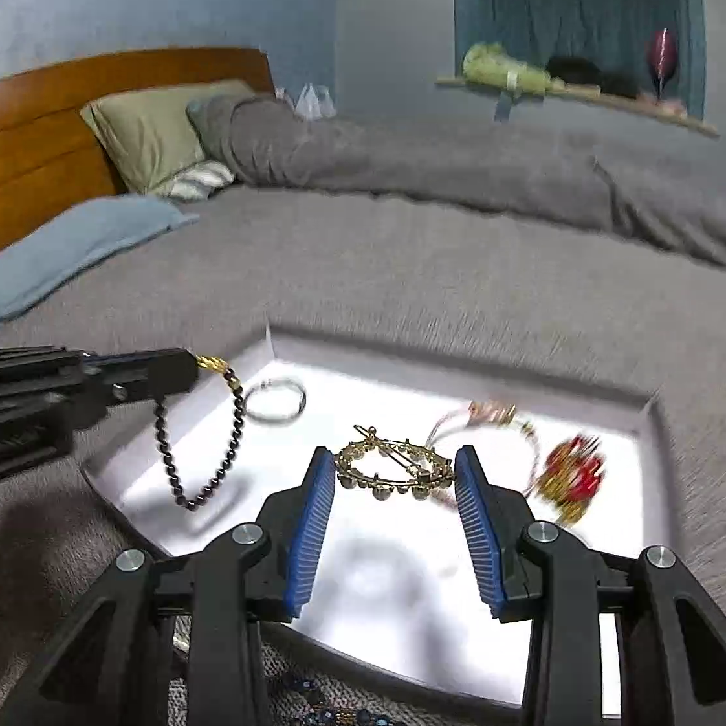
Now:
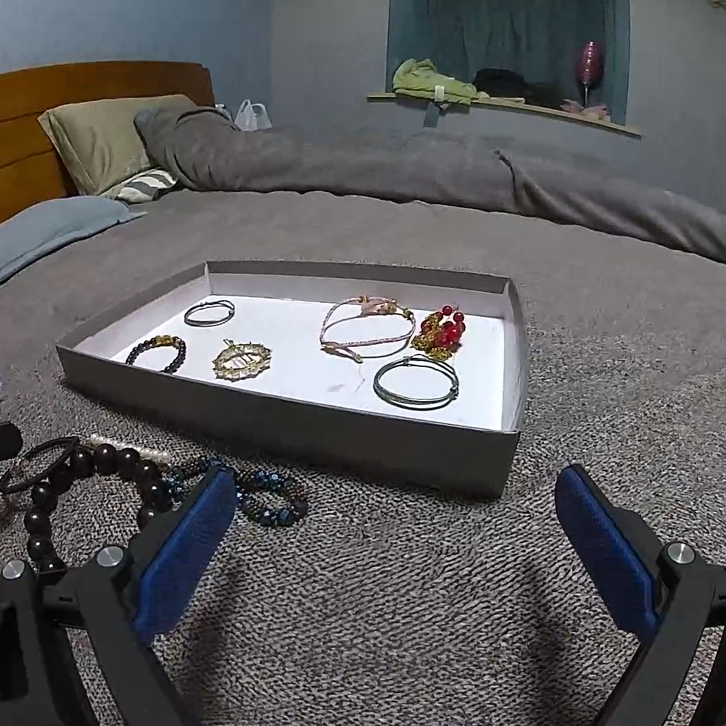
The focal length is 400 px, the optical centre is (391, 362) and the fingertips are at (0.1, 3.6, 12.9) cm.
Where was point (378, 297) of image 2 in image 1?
[492, 401]
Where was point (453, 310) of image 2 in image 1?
[589, 445]
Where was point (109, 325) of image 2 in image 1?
[145, 427]
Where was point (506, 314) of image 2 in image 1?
[641, 431]
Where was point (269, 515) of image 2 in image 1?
out of view
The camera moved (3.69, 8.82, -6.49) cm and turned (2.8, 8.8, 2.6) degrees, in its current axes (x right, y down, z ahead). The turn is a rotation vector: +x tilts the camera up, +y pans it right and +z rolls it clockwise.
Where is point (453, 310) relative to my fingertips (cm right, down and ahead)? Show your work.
Same point in image 1: (589, 445)
Lens distortion: significant, but it mostly cancels in the depth
Without the rotation = (589, 445) rotated by (-2.8, -8.8, -2.6) degrees = (523, 453)
Disparity in y = 453 − 310 = 143 px
Pixels from centre = 453 − 362 = 91 px
Depth = (focal length × move down − pixels from centre × move ahead) / disparity = (400 × 8.82 − 91 × (-6.49)) / 143 = (3528 − (-590.59)) / 143 = 4118.59 / 143 = 28.8 cm
Right of the camera = (x − centre x) × depth / focal length = (453 − 391) × 28.8 / 400 = 4.5 cm
Down from the camera = (y − centre y) × depth / focal length = (310 − 362) × 28.8 / 400 = -3.7 cm
From the fingertips = (right, down, depth) − fingertips = (4.5, -3.7, 28.8) − (0.1, 3.6, 12.9) = (4.4, -7.3, 15.9) cm
Between the fingers? no
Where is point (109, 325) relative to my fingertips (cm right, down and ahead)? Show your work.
Same point in image 1: (145, 427)
Lens distortion: too large to triangulate
Depth by eye ≈ 25.3 cm
Right of the camera ≈ -21.8 cm
Down from the camera ≈ -2.9 cm
From the fingertips = (right, down, depth) − fingertips = (-21.8, -2.9, 25.3) − (0.1, 3.6, 12.9) = (-21.9, -6.5, 12.4) cm
Between the fingers? no
